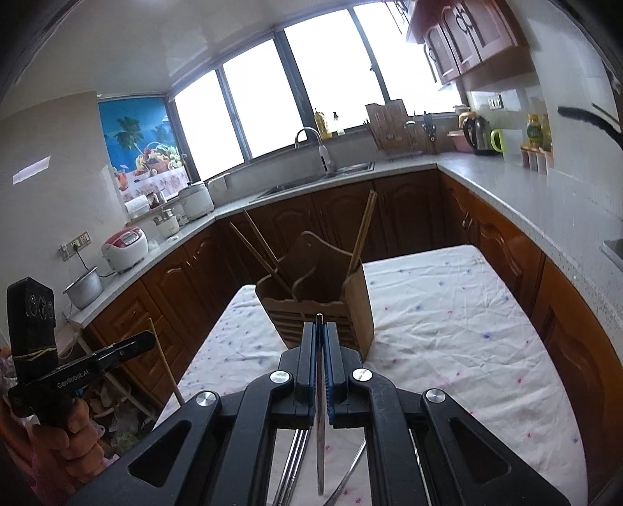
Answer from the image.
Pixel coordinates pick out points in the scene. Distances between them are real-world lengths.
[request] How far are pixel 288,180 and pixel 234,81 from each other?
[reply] 1.01 meters
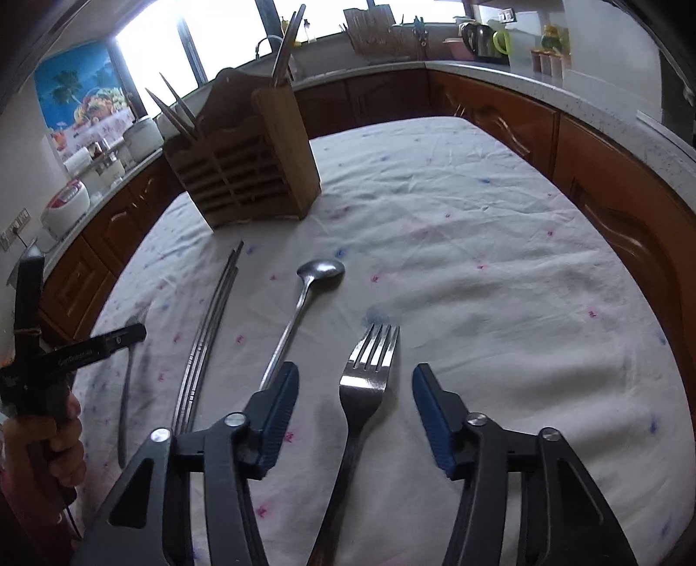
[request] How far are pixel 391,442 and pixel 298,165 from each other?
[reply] 0.23 meters
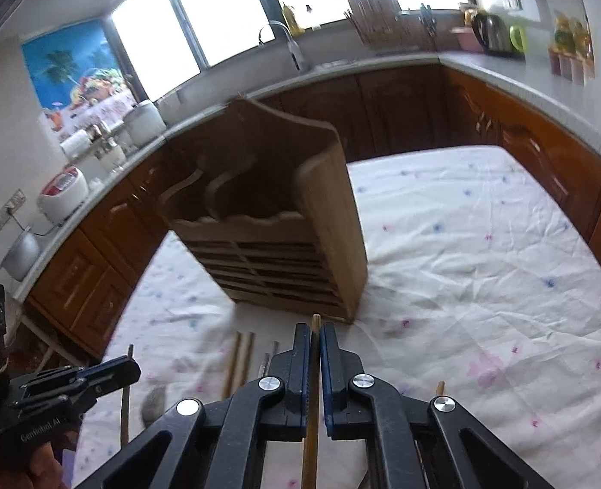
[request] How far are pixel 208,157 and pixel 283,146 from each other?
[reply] 0.07 meters
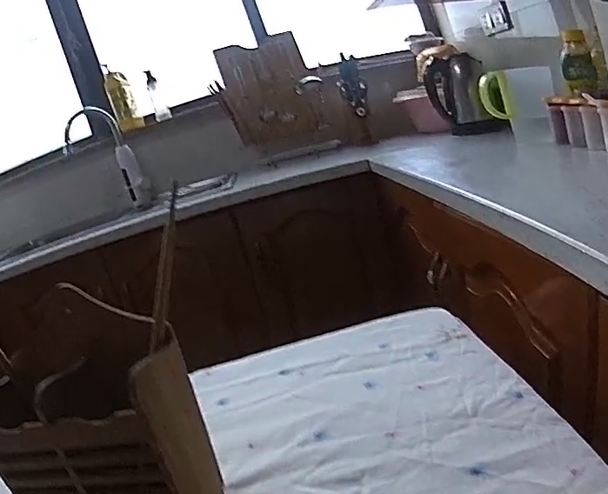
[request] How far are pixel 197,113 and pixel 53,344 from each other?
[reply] 1.46 meters
